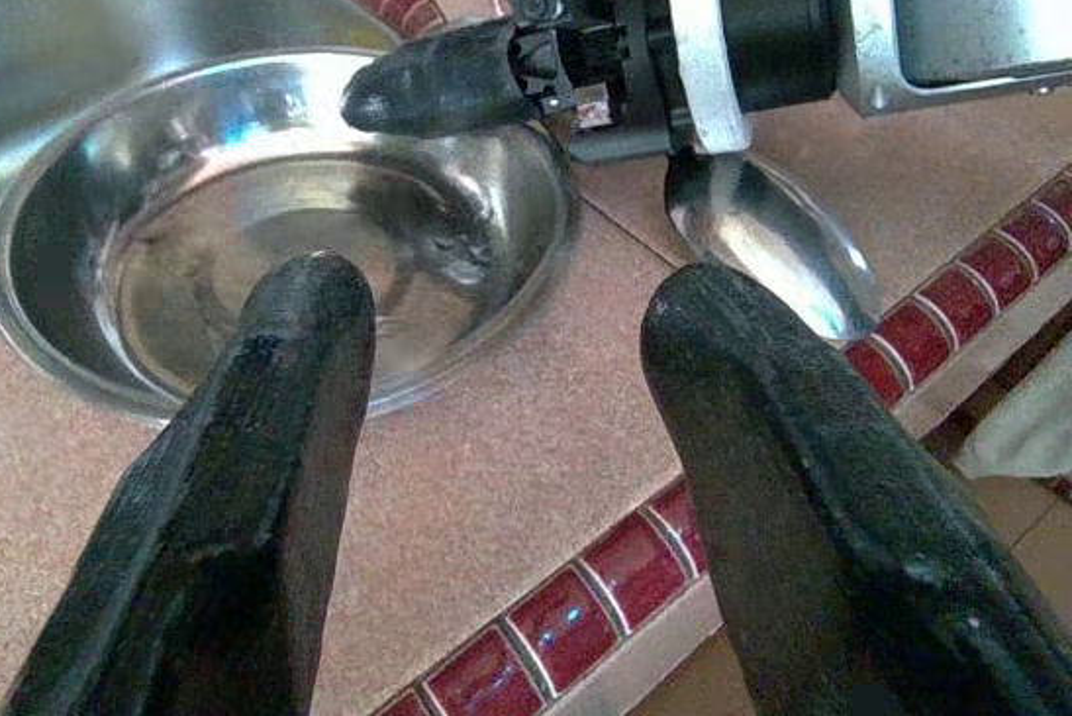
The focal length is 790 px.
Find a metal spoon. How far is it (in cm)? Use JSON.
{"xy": [743, 216], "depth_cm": 22.5}
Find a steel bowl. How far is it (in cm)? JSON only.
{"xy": [134, 236], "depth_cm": 25.8}
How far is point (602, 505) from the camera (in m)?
0.175
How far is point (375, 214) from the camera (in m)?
0.259
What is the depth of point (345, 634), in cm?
16.0
